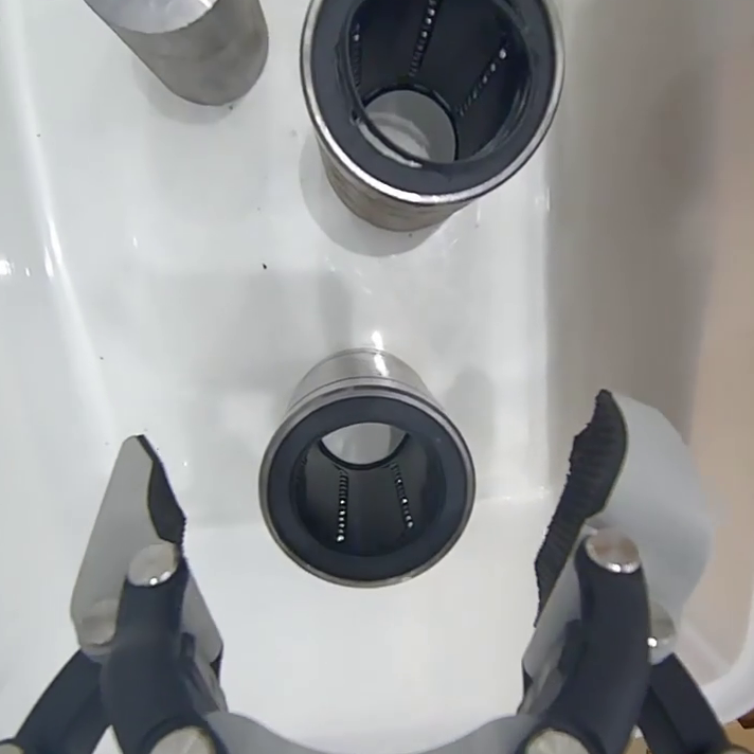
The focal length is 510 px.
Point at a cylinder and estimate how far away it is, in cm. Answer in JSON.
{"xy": [432, 32], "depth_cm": 11.5}
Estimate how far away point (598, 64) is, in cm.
13.7
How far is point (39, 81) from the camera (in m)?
0.150
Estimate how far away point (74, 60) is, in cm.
15.0
